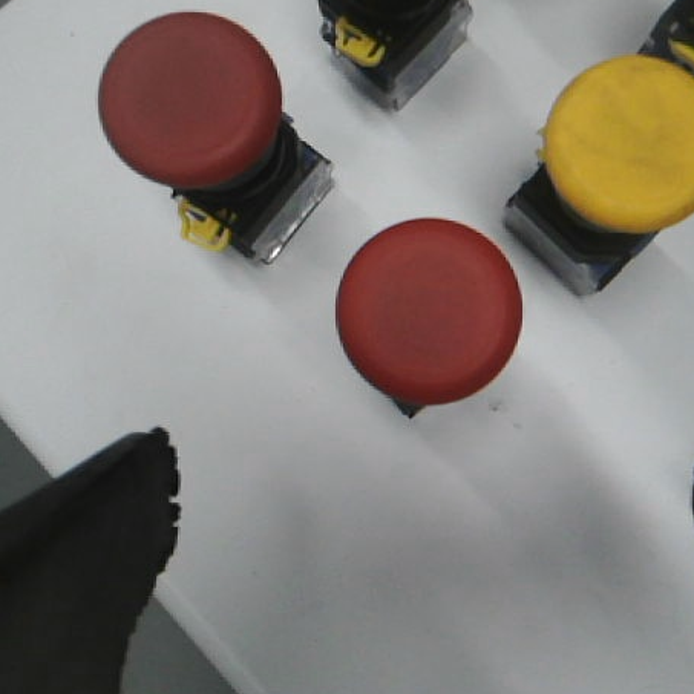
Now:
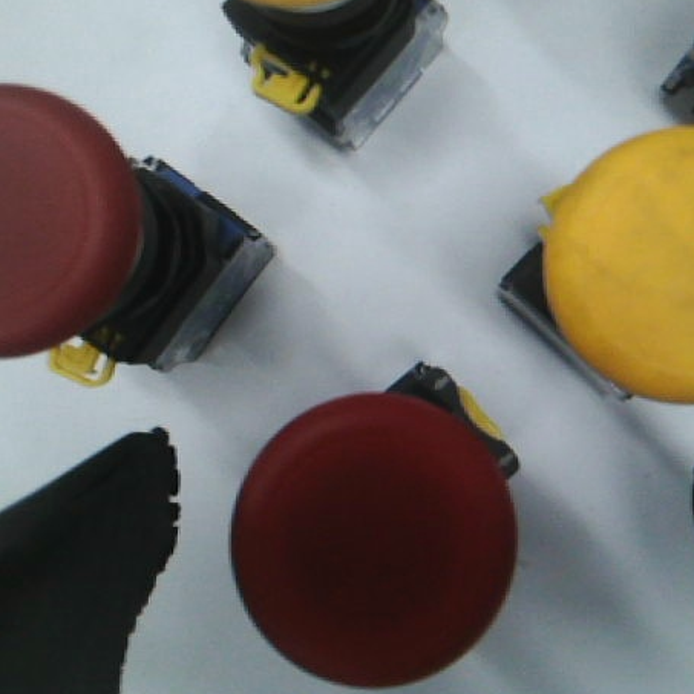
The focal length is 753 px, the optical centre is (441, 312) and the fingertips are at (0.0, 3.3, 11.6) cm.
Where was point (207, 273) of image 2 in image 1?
[294, 181]
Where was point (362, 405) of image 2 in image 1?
[426, 223]
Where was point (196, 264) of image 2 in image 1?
[290, 170]
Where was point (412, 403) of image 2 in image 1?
[459, 225]
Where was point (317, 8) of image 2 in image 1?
out of view
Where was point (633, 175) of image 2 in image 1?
[602, 81]
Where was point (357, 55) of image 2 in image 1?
[411, 27]
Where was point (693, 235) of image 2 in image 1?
[638, 119]
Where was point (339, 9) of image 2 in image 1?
out of view
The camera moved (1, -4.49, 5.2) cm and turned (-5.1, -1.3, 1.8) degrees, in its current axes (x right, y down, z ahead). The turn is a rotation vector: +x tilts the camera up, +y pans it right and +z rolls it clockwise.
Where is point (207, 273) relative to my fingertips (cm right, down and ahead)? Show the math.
Match in image 1: (294, 181)
Lens distortion: small
Corrected for the turn = (294, 181) rotated by (5.1, 1.3, -1.8) degrees = (304, 116)
Parallax in y = 116 - 273 = -157 px
Pixels from centre = 116 - 312 = -196 px
Depth = (focal length * move down - pixels from centre * move ahead) / parallax = (753 * (-4.49) - (-196) * 5.2) / (-157) = (-3380.97 - (-1019.2)) / (-157) = -2361.77 / (-157) = 15.0 cm
Right of the camera = (x - centre x) * depth / focal length = (207 - 441) * 15.0 / 753 = -4.7 cm
Down from the camera = (y - centre y) * depth / focal length = (273 - 312) * 15.0 / 753 = -0.8 cm
From the fingertips = (right, down, depth) - fingertips = (-4.7, -0.8, 15.0) - (0.0, 3.3, 11.6) = (-4.7, -4.1, 3.4) cm
Between the fingers? no
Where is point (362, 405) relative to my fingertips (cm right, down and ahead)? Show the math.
Match in image 1: (426, 223)
Lens distortion: small
Corrected for the turn = (426, 223) rotated by (5.1, 1.3, -1.8) degrees = (439, 154)
Parallax in y = 154 - 405 = -251 px
Pixels from centre = 154 - 312 = -158 px
Depth = (focal length * move down - pixels from centre * move ahead) / parallax = (753 * (-4.49) - (-158) * 5.2) / (-251) = (-3380.97 - (-821.6)) / (-251) = -2559.37 / (-251) = 10.2 cm
Right of the camera = (x - centre x) * depth / focal length = (362 - 441) * 10.2 / 753 = -1.1 cm
Down from the camera = (y - centre y) * depth / focal length = (405 - 312) * 10.2 / 753 = 1.3 cm
From the fingertips = (right, down, depth) - fingertips = (-1.1, 1.3, 10.2) - (0.0, 3.3, 11.6) = (-1.1, -2.0, -1.4) cm
Between the fingers? no
